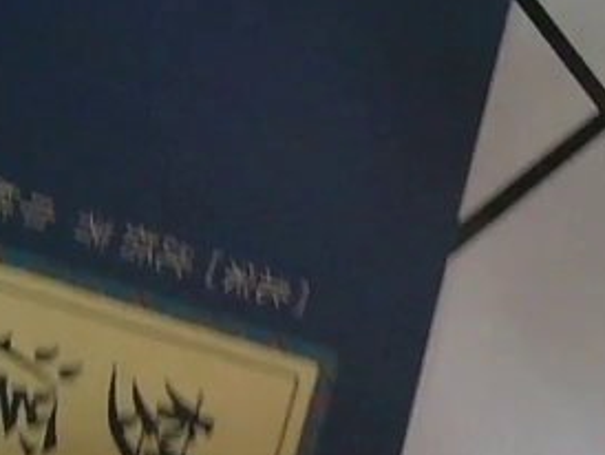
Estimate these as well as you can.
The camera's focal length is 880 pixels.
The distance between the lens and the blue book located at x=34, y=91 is 0.127 metres.
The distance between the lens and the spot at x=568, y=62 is 0.155 metres.
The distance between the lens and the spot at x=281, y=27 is 0.138 metres.
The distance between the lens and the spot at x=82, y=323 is 0.120 metres.
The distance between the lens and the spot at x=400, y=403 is 0.126 metres.
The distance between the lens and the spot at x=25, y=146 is 0.125 metres.
